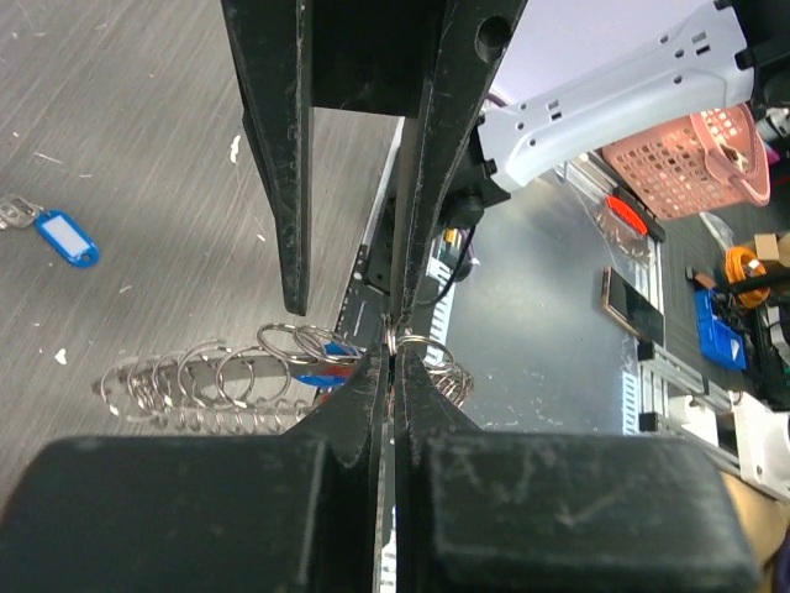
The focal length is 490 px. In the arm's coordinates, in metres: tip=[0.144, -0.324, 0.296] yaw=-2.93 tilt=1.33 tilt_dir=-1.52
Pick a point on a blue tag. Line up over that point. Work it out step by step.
Blue tag: pixel (56, 225)
Where the gripper would land: (188, 440)
Offset right in the picture: about -0.120 m
Offset up in the picture: about 0.143 m
Picture right, in the arm's axes = (cos(yaw), sin(yaw)) = (cos(-2.93), sin(-2.93)) = (-0.978, -0.210)
Picture up, in the arm's axes = (-sin(yaw), cos(yaw)) = (0.210, -0.978)
Move = offset right * picture right + offset up * picture up = -0.120 * (-0.978, -0.210) + 0.143 * (0.210, -0.978) = (0.147, -0.115) m
Goal = tip + move = (0.144, -0.324) + (0.147, -0.115) = (0.291, -0.439) m
Length of the move = sqrt(0.147^2 + (-0.115)^2) = 0.187 m
Already lined up (within 0.02 m)? 0.187 >= 0.02, so no
